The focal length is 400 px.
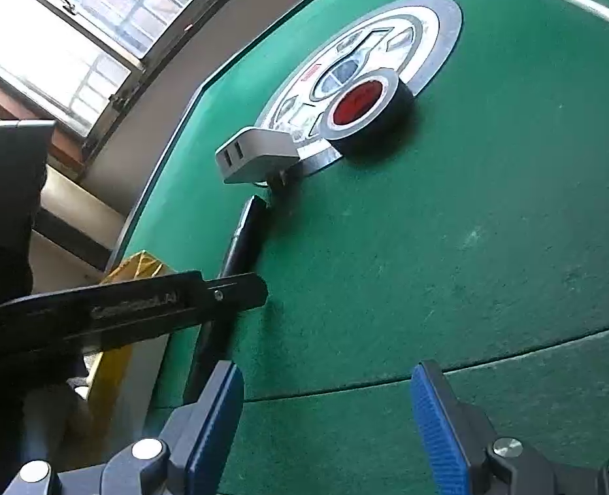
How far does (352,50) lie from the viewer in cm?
33.5

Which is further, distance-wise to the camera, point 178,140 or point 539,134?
point 178,140

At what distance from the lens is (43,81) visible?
1669 mm

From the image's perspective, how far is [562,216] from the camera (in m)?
0.121

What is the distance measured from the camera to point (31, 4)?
127.6 cm

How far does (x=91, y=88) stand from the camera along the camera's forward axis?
1744 mm

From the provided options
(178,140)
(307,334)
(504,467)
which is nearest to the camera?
(504,467)

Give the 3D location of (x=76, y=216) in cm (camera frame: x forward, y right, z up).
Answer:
(169.5, -109.0, 15.8)

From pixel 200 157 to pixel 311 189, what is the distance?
29.4cm

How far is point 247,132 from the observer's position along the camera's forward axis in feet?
0.812

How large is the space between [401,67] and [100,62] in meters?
1.894

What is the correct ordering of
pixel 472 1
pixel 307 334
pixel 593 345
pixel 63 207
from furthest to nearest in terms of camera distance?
pixel 63 207 > pixel 472 1 > pixel 307 334 > pixel 593 345

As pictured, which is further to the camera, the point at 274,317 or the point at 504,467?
the point at 274,317

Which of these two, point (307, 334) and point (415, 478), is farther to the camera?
point (307, 334)

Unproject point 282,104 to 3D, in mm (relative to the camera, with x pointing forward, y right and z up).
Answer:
(380, -23, 142)

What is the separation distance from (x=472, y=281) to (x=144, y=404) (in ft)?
0.741

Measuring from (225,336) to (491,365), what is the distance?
0.159 metres

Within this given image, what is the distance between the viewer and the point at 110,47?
1447 mm

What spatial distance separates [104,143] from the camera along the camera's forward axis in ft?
5.622

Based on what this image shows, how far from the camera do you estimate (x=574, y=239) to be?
11.3cm

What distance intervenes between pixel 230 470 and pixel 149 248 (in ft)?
1.082

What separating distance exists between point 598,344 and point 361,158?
0.550 ft

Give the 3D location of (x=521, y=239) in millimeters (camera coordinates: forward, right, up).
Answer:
(129, 78, 3)
